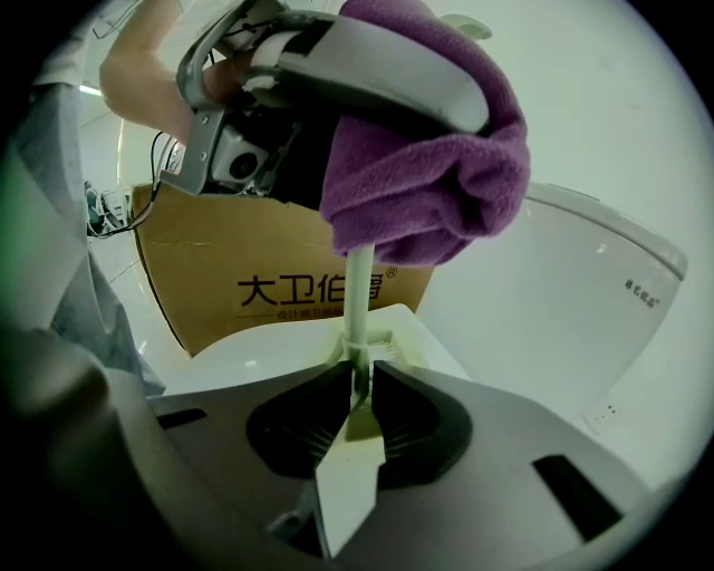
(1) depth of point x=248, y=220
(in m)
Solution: 0.28 metres.
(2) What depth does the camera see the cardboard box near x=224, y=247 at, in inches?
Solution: 11 inches.
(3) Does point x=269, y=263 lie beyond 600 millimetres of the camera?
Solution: No.
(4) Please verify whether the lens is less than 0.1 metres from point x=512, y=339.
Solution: No.
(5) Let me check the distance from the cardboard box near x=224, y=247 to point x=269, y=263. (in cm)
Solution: 10 centimetres.
